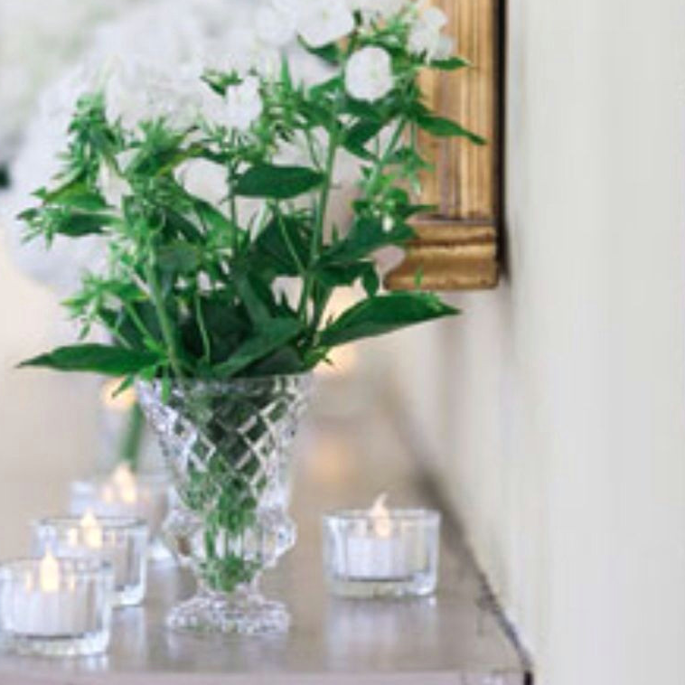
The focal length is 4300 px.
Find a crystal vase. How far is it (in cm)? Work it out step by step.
Position in the image: (229, 492)
Edges: (226, 382), (232, 633)
Size in pixels = √((232 − 226)² + (633 − 382)²) = 251 px
Real size ≈ 10.5 cm
Depth = focal length × real size ÷ size in pixels = 4300 × 10.5 ÷ 251 = 179.9 cm
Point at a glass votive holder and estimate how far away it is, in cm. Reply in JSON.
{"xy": [51, 605], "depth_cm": 175.3}
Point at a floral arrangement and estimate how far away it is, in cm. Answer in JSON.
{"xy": [254, 179], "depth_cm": 176.4}
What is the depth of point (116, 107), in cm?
180.2
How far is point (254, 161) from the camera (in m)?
1.775
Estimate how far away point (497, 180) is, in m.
1.903
